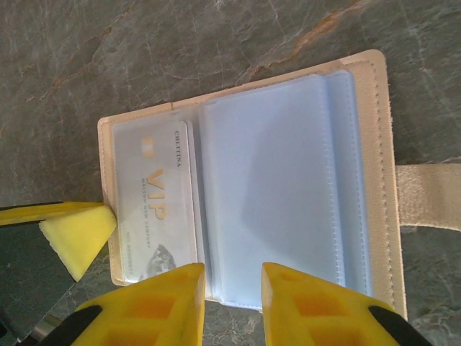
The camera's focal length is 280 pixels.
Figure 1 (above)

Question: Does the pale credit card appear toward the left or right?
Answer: left

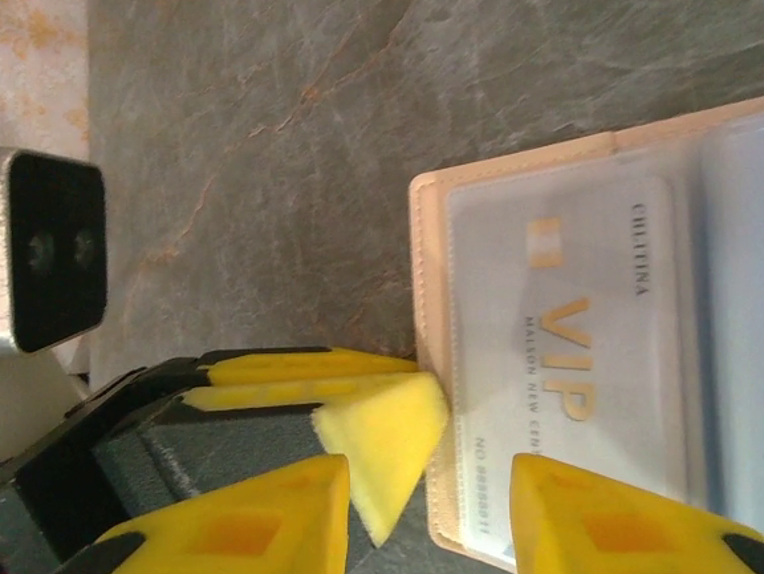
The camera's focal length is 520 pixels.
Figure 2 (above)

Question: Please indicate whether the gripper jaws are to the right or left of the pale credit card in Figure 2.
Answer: left

